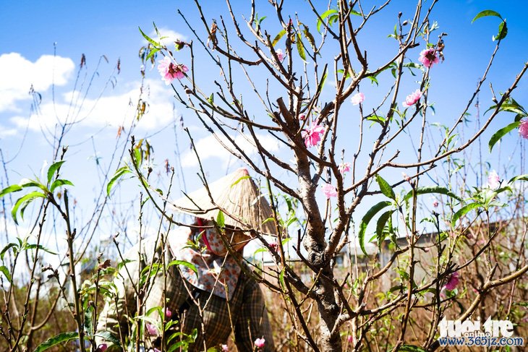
Prompt: Give me the longest visible dimension of the green leaf near x=432, y=191. (Unit: m)
Response: Around 0.12 metres

